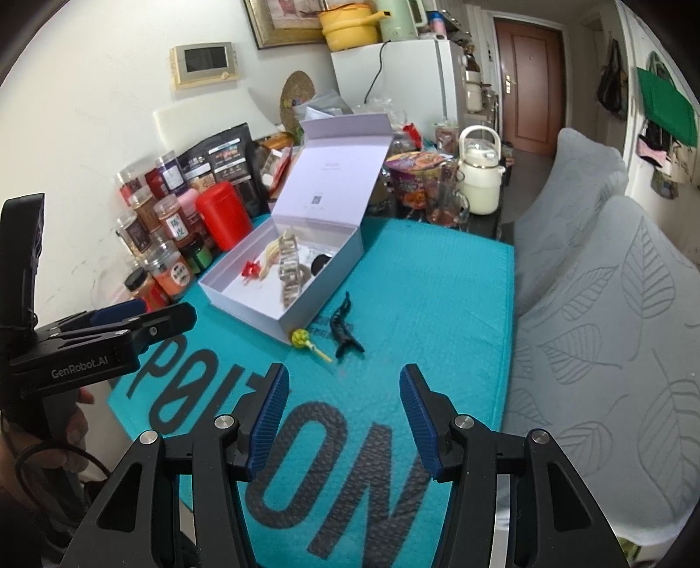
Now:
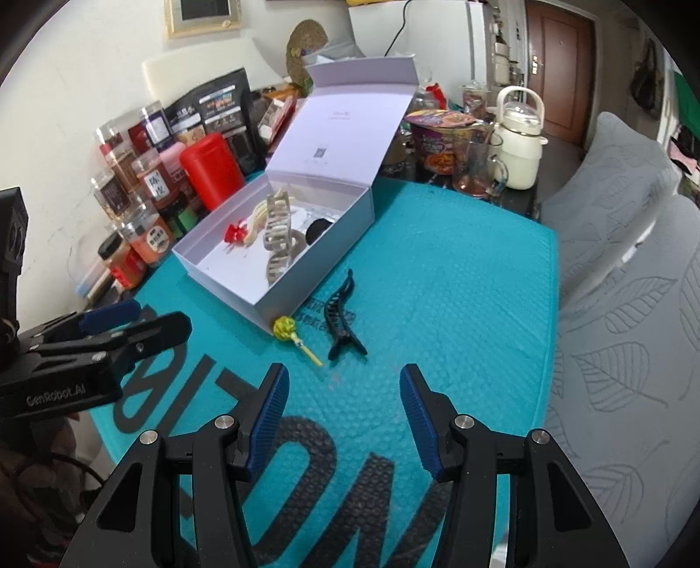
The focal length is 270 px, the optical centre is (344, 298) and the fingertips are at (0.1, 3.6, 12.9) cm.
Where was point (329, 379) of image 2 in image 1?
[337, 373]
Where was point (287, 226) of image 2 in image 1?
[296, 261]
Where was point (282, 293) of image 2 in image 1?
[296, 313]
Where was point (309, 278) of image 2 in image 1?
[316, 301]
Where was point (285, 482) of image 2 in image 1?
[308, 452]
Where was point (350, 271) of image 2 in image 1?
[347, 293]
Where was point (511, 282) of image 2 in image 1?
[474, 291]
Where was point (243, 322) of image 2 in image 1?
[264, 336]
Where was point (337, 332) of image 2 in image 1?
[341, 337]
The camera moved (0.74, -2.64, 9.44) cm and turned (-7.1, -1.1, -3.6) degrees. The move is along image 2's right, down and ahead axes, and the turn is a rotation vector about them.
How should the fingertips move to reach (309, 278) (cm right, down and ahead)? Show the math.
In image 1: (316, 301)
Lens distortion: too large to triangulate
Estimated depth: about 31.0 cm
Right of the camera = (x - centre x) * depth / focal length = (309 - 344) * 31.0 / 270 = -4.0 cm
Down from the camera = (y - centre y) * depth / focal length = (278 - 298) * 31.0 / 270 = -2.3 cm
Offset = (right, down, depth) - fingertips = (-4.0, -2.3, 31.0) - (0.1, 3.6, 12.9) = (-4.1, -5.9, 18.1) cm
Between the fingers? no
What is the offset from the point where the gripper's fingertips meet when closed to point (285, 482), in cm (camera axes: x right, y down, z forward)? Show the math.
In image 1: (308, 452)
Lens distortion: too large to triangulate
Estimated depth: about 19.9 cm
Right of the camera: about -5.4 cm
Down from the camera: about 16.7 cm
Offset = (right, down, depth) - fingertips = (-5.4, 16.7, 19.9) - (0.1, 3.6, 12.9) = (-5.5, 13.1, 7.0) cm
Between the fingers? no
